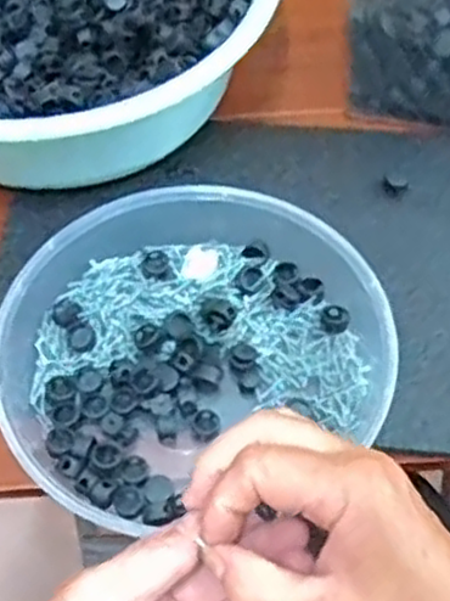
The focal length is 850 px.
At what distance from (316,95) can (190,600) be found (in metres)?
0.46

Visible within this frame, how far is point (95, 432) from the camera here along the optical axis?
495 mm

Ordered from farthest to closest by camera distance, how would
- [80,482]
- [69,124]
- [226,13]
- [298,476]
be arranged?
[226,13] > [69,124] > [80,482] > [298,476]

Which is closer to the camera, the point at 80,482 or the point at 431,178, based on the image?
the point at 80,482

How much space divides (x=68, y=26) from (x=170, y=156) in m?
0.13

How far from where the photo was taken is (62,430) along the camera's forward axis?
49.8 cm

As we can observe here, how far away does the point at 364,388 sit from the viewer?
0.50 m

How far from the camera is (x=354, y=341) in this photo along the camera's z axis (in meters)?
0.53

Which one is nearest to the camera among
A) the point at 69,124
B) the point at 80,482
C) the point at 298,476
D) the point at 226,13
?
the point at 298,476

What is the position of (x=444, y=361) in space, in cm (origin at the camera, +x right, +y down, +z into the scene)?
(13.4, 3.8, 52.5)

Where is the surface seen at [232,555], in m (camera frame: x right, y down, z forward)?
(0.003, 0.095, 0.307)

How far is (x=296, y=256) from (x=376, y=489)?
278 mm

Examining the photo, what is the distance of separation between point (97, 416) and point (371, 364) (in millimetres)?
167

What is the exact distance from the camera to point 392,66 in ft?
2.08

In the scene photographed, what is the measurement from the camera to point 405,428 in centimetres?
50.4

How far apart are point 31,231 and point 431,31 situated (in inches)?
12.01

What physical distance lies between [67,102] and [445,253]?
10.49 inches

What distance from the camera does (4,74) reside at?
0.65 meters

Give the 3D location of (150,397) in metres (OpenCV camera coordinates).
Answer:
(-0.045, 0.058, 0.506)

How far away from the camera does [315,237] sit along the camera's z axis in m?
0.55

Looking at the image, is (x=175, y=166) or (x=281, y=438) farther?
(x=175, y=166)

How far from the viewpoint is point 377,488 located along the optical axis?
29.7 cm
